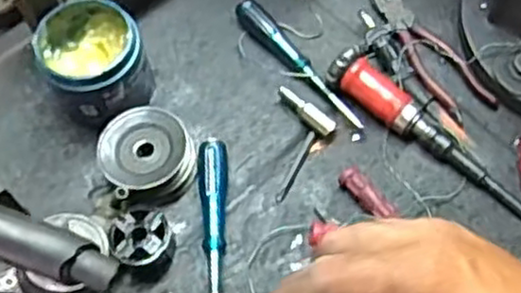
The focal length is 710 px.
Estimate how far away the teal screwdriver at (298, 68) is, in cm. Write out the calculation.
Opposite edges: (237, 3), (363, 130)
Physical size across the line of sight ≈ 19.0 cm
Size in the image = sqrt((363 - 237)^2 + (130 - 3)^2) = 179 px
Depth = focal length * physical size / size in the image = 710 * 19.0 / 179 = 75.4 cm
